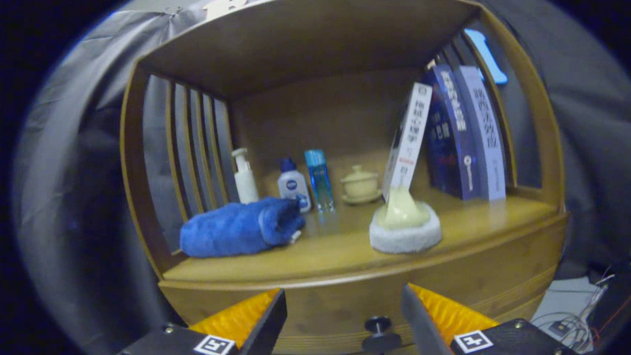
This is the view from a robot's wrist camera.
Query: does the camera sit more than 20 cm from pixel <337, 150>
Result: Yes.
